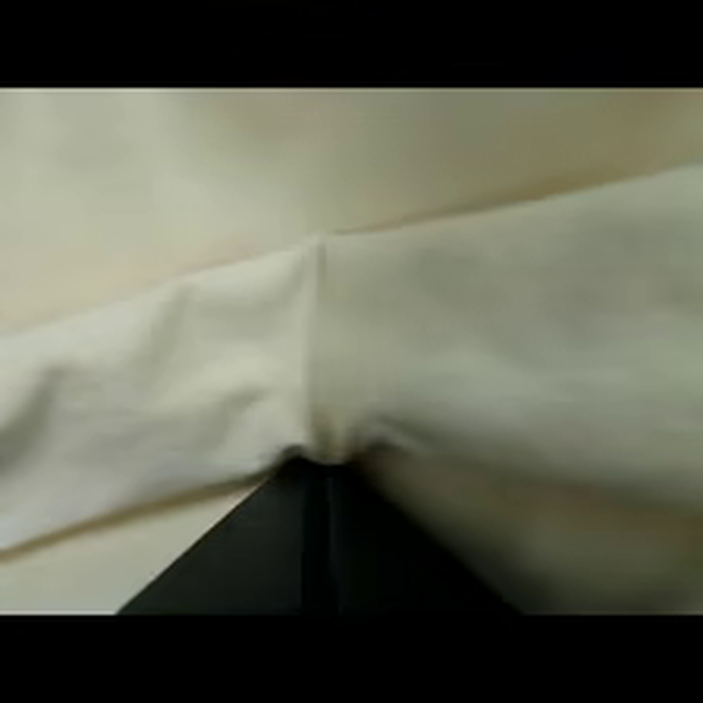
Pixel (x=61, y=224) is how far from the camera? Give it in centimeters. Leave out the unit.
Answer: 16.4
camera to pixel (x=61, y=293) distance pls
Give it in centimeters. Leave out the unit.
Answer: 16.7
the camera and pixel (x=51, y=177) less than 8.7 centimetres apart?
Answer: no
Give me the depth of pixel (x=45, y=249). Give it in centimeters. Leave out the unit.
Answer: 16.4
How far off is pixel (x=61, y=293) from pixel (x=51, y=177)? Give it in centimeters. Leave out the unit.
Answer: 2.5
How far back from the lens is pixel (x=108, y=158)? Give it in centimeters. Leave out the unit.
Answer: 16.6
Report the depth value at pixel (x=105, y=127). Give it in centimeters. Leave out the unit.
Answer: 16.4
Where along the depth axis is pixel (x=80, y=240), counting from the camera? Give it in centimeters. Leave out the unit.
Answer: 16.6
